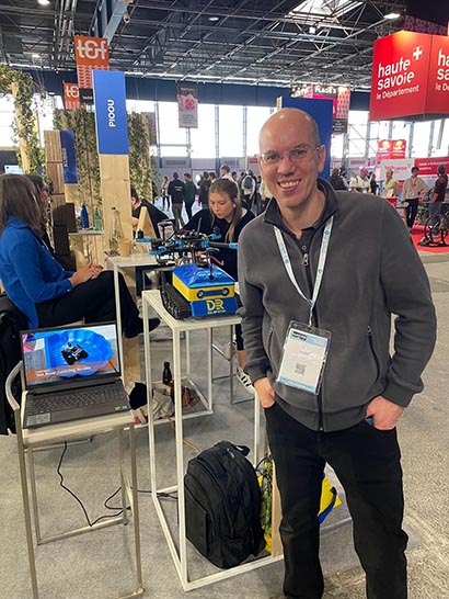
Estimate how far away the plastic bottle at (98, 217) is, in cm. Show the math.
Opposite edges: (97, 206), (98, 230)
Physical span ≈ 26.4 cm
Span in pixels = √((98 − 97)² + (230 − 206)²) = 24 px
Focal length ≈ 460 px
Distance from the camera = focal length × physical span / span in pixels = 460 × 26.4 / 24 = 506.0 cm
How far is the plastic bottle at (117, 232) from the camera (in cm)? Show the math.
Opposite edges: (116, 208), (114, 250)
Physical span ≈ 30.0 cm
Span in pixels = √((116 − 114)² + (250 − 208)²) = 42 px
Distance from the camera = focal length × physical span / span in pixels = 460 × 30.0 / 42 = 328.6 cm
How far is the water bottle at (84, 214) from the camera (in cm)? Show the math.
Opposite edges: (83, 202), (84, 229)
Physical span ≈ 31.6 cm
Span in pixels = √((84 − 83)² + (229 − 202)²) = 27 px
Distance from the camera = focal length × physical span / span in pixels = 460 × 31.6 / 27 = 538.4 cm
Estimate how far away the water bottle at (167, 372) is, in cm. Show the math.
Opposite edges: (167, 361), (167, 385)
Physical span ≈ 15.1 cm
Span in pixels = 385 − 361 = 24 px
Distance from the camera = focal length × physical span / span in pixels = 460 × 15.1 / 24 = 289.4 cm
